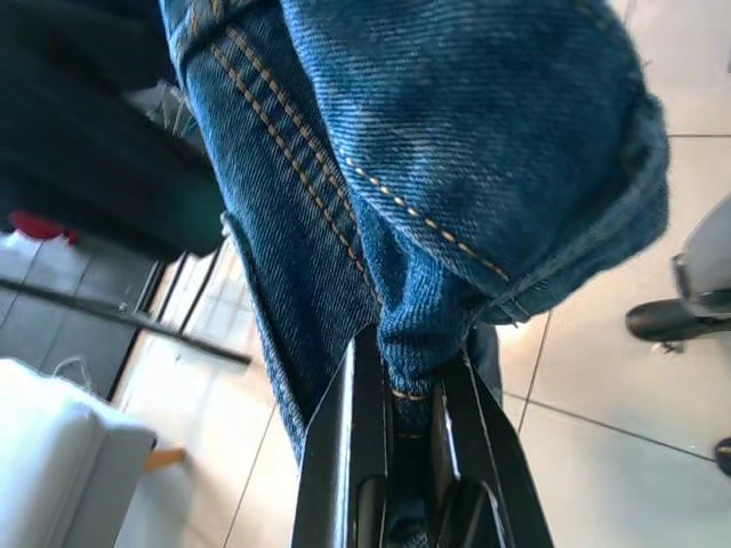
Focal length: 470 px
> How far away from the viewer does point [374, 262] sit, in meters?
0.080 m
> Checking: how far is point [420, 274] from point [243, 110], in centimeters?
9.3 cm
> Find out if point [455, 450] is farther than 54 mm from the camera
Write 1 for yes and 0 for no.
1
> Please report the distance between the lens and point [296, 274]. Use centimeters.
11.7 cm
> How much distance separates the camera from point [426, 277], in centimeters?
7.2 cm
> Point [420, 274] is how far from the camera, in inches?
2.9 in
